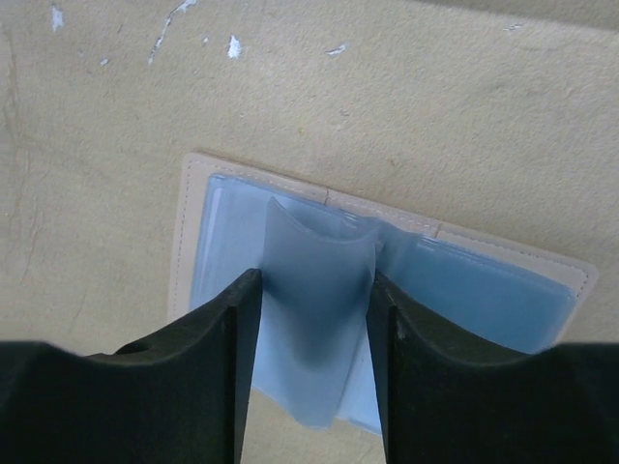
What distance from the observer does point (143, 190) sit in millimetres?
160

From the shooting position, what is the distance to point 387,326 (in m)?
0.105

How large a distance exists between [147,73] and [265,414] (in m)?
0.163

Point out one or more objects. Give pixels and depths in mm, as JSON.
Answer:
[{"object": "card holder", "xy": [483, 290], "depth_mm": 143}]

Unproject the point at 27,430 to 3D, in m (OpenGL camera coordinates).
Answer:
(-0.026, -0.018, -0.034)

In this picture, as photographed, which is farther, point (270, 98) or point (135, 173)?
point (135, 173)

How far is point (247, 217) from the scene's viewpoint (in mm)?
154

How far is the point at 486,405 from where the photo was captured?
5.0cm

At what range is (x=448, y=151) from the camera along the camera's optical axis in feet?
0.433

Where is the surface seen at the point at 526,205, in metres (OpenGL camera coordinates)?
(0.074, 0.011, -0.133)

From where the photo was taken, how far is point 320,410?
16.8cm

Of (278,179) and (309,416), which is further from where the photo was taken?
(309,416)

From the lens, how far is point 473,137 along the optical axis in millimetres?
129

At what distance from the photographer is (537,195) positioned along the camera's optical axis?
13.1 centimetres

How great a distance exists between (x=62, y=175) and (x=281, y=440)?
0.165m

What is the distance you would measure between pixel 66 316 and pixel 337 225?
152 mm

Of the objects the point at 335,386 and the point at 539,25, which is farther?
the point at 335,386

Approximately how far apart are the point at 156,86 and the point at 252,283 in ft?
0.278
